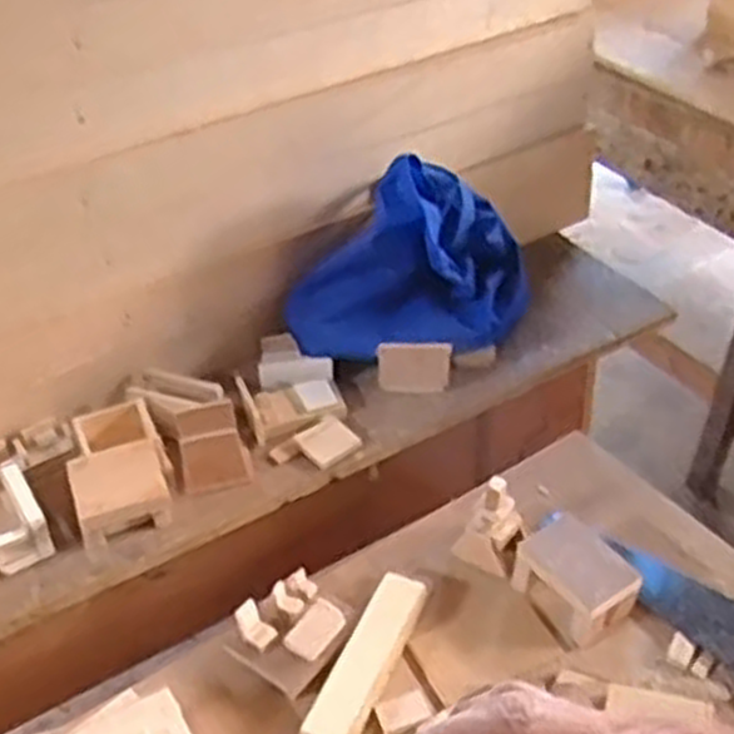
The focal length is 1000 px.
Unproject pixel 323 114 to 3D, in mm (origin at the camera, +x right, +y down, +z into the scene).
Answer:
(-45, -263, 1041)

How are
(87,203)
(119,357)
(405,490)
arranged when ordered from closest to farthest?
1. (87,203)
2. (119,357)
3. (405,490)

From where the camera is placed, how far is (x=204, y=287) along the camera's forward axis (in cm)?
106.2

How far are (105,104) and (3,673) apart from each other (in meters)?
0.582

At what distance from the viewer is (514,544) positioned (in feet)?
2.920

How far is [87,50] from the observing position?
87.0 cm

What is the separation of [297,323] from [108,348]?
0.642 ft

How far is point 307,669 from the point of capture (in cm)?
82.6

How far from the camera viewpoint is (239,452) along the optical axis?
975 mm

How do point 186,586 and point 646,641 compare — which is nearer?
point 646,641

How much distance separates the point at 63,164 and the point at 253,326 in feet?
0.977

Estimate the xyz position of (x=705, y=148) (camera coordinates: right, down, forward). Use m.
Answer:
(0.555, -0.358, 1.627)

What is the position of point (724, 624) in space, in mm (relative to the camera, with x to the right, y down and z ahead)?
(305, 220, 852)

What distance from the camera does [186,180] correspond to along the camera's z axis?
0.986m

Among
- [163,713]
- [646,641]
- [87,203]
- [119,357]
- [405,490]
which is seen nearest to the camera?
[163,713]

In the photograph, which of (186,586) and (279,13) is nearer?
(279,13)

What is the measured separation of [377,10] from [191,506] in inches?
20.82

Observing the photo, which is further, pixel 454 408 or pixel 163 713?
pixel 454 408

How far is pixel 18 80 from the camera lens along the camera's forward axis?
0.858m

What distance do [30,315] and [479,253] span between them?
0.467m

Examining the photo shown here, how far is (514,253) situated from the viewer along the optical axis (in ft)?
3.616

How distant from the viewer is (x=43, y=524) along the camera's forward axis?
912 millimetres

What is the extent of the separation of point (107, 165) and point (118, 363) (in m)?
0.211
